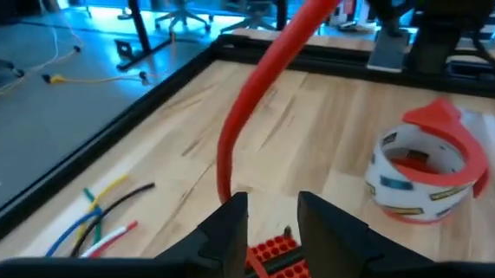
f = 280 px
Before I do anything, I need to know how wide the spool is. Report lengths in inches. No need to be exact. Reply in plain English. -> 4 inches
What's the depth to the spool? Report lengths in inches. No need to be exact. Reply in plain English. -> About 11 inches from the camera.
